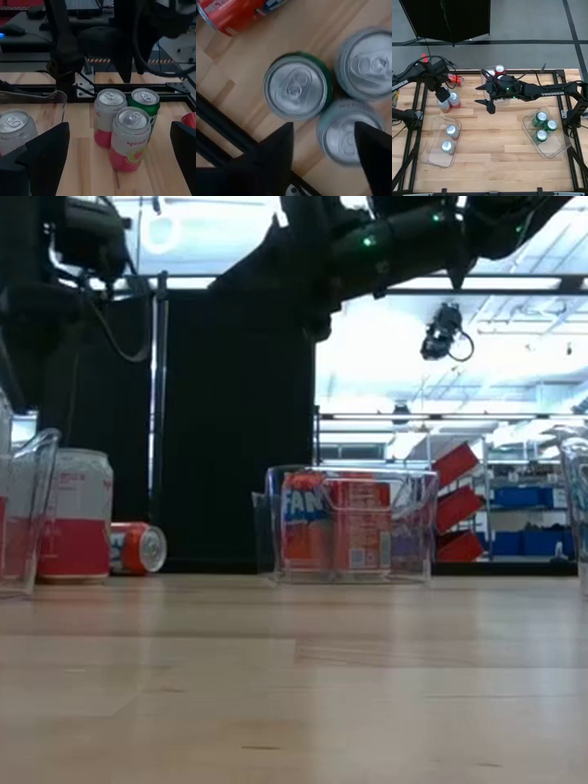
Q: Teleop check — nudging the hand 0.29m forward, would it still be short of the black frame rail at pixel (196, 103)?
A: No
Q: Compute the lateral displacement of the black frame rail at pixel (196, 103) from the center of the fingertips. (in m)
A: left 0.177
